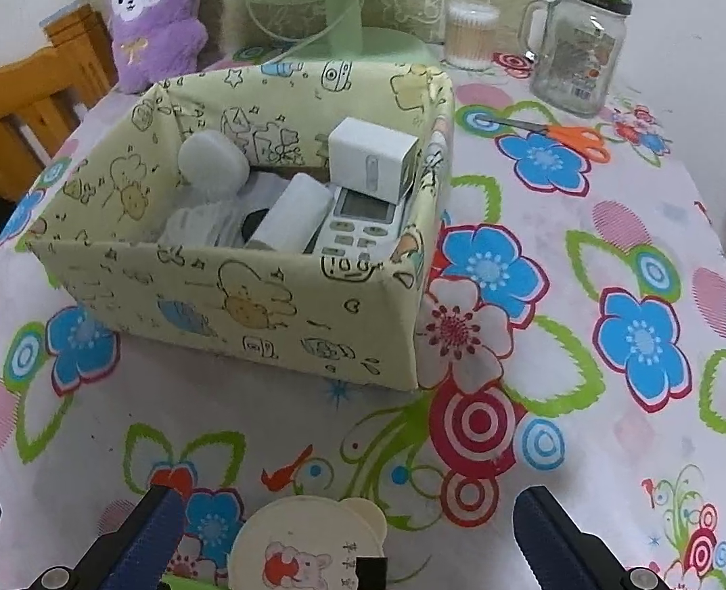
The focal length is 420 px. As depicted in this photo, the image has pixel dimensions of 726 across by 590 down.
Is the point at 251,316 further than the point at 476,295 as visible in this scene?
No

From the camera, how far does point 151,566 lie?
0.239 feet

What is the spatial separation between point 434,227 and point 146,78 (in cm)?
46.8

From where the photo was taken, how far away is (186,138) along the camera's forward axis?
0.28 m

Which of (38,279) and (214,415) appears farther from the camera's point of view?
(38,279)

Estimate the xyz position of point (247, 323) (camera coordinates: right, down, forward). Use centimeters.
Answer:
(-4.9, 1.1, 17.2)

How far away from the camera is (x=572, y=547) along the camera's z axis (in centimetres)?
7.0

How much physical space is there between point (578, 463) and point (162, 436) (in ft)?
0.75

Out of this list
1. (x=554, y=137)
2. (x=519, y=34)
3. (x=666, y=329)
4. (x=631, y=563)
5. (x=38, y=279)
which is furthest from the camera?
(x=519, y=34)

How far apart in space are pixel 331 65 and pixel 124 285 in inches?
6.58

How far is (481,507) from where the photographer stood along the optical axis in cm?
17.7

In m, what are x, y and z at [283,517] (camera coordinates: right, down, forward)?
(-0.037, 0.102, 0.171)

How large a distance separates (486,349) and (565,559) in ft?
0.52

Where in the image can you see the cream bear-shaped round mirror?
(310, 571)

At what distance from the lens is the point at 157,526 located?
0.268 feet

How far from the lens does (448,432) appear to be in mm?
200

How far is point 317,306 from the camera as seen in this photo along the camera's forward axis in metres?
0.15

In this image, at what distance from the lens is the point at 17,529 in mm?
168
